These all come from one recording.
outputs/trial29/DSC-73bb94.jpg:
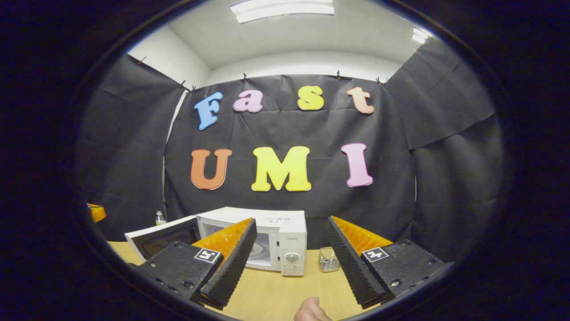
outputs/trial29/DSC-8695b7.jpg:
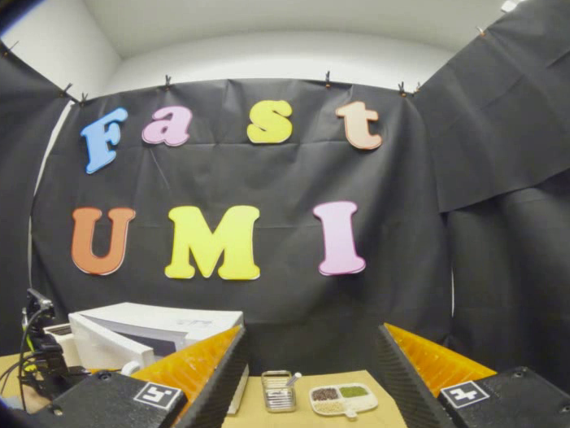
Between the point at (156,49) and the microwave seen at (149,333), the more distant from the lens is the point at (156,49).
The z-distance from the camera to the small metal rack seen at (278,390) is 49 centimeters.
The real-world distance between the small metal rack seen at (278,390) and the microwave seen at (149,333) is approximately 34 centimeters.
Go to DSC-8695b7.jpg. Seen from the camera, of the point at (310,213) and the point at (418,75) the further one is the point at (418,75).
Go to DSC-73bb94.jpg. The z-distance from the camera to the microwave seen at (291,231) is 37 centimeters.
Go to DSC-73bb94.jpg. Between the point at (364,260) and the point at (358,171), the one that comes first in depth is the point at (364,260).
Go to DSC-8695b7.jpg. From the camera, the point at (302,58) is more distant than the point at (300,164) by 22 centimeters.
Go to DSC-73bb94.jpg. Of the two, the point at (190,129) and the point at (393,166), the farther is the point at (190,129).
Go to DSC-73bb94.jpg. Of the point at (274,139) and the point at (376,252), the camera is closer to the point at (376,252).
